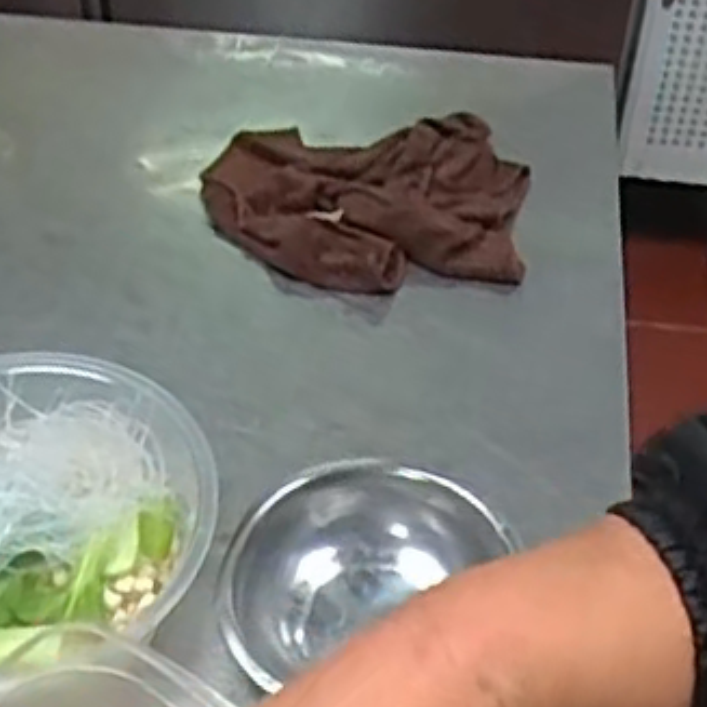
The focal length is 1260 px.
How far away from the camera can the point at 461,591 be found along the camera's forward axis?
1.066 ft

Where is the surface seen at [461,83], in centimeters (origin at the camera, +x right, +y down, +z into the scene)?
(7.9, -19.6, 91.8)

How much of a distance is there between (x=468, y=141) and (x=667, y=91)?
3.236 feet

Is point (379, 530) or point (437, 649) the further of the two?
point (379, 530)

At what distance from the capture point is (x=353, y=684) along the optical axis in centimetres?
30.2

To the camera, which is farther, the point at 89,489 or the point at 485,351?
the point at 485,351

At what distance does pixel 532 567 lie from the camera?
1.084 feet

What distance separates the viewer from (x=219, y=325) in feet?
2.251

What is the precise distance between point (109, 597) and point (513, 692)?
0.249m

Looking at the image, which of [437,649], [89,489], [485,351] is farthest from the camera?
[485,351]

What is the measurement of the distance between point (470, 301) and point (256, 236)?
0.131 meters

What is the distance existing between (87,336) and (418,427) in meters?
0.189

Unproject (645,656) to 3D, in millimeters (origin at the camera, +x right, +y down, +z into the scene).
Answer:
(73, 76, 315)

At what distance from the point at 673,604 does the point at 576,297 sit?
0.405m

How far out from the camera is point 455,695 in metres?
0.300

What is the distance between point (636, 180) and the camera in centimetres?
175.5

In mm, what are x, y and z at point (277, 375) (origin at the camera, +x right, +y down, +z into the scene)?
(-39, 11, 663)

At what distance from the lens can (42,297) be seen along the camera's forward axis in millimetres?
707

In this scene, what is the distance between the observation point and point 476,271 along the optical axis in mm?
721

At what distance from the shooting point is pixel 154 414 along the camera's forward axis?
56.5cm

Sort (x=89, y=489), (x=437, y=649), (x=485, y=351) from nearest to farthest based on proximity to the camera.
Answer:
(x=437, y=649) → (x=89, y=489) → (x=485, y=351)

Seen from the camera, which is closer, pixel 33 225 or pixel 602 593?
pixel 602 593

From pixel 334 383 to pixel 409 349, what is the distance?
50mm
